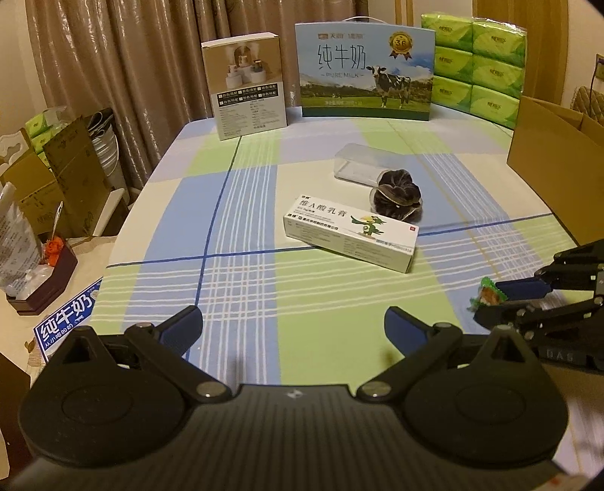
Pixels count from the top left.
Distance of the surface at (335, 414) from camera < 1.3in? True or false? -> False
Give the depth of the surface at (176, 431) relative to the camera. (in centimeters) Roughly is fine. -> 4cm
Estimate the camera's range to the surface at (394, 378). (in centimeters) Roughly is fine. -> 6cm
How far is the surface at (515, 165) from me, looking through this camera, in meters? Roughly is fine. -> 0.35m
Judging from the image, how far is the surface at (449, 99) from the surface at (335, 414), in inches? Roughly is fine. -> 29in
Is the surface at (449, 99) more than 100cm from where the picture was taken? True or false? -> False
